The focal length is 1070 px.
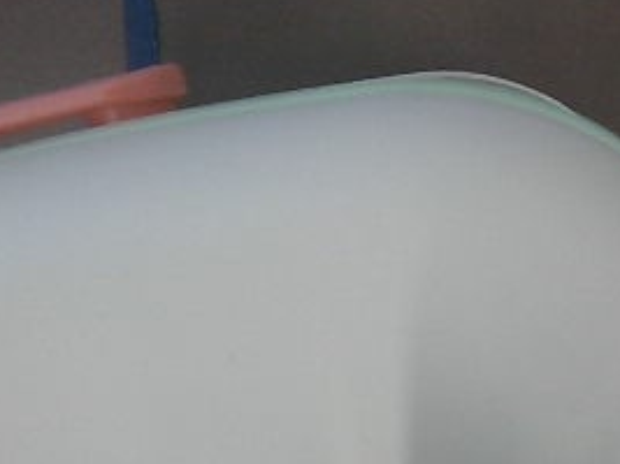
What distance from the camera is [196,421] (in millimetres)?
151

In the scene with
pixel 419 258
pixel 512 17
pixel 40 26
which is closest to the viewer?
pixel 419 258

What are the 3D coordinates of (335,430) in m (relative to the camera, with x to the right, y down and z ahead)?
(0.003, 0.027, 0.147)

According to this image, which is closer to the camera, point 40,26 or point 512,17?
point 512,17

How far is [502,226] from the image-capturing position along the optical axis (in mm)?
142

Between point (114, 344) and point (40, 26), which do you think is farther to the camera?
point (40, 26)

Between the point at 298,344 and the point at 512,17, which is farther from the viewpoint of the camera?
the point at 512,17

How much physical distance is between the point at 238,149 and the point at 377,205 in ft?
0.07

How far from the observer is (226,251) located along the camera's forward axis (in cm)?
14.8

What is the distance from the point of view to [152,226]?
15.1cm

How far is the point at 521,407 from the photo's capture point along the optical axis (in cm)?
14.3

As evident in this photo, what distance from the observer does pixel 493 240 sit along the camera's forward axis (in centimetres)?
14.2

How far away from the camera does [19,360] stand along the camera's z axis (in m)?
0.15

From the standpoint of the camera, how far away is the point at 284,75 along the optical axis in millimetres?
315

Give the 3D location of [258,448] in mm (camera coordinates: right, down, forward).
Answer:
(-7, 30, 150)

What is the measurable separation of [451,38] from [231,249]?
0.17m

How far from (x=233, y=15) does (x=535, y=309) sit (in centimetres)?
19.3

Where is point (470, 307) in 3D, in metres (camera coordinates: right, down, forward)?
(0.021, 0.010, 0.142)

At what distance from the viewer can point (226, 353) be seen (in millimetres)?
149

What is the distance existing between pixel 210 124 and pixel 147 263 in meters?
0.02

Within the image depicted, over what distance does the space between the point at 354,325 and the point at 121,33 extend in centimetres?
19.8

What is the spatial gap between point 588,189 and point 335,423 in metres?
0.05

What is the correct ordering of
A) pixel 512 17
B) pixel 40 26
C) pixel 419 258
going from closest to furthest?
1. pixel 419 258
2. pixel 512 17
3. pixel 40 26
